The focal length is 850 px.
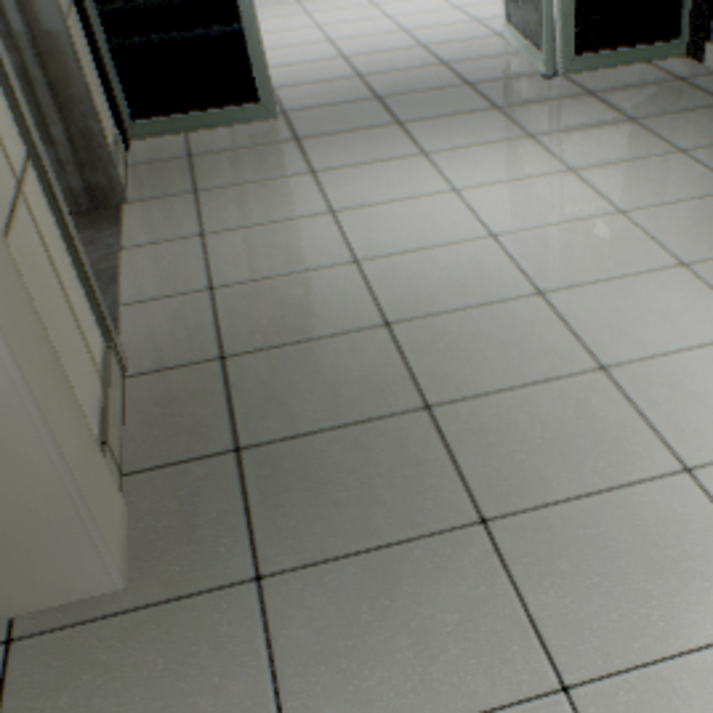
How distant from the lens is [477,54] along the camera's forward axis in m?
5.55

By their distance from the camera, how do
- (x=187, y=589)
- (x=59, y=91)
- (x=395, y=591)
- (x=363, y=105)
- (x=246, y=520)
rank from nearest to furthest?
(x=395, y=591), (x=187, y=589), (x=246, y=520), (x=59, y=91), (x=363, y=105)

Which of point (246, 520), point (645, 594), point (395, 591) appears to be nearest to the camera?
point (645, 594)

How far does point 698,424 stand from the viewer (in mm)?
2031

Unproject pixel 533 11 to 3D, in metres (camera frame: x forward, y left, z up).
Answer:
(5.09, -1.02, 1.81)

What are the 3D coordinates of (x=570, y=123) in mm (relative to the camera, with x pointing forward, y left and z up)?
(4215, -1034, 1050)

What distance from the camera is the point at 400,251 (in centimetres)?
319

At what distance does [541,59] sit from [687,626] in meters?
4.08

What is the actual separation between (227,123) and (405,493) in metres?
3.22

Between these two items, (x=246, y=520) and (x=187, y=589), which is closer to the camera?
(x=187, y=589)

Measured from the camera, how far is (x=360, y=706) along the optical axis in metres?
1.45

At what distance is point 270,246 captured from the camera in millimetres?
3384

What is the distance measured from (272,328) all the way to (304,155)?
1658 mm

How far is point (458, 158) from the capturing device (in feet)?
13.1

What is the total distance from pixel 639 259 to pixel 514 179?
0.92 metres

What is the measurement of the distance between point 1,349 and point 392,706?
2.94 ft

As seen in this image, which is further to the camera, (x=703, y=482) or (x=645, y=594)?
(x=703, y=482)

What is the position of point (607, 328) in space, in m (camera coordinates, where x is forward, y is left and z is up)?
(2.51, -0.75, 0.08)

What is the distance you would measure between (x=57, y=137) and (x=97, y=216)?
0.30 m

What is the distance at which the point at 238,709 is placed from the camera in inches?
59.1

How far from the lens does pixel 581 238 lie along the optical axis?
309cm

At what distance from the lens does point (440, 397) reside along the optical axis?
2.32 meters

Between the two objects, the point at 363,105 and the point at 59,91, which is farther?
the point at 363,105
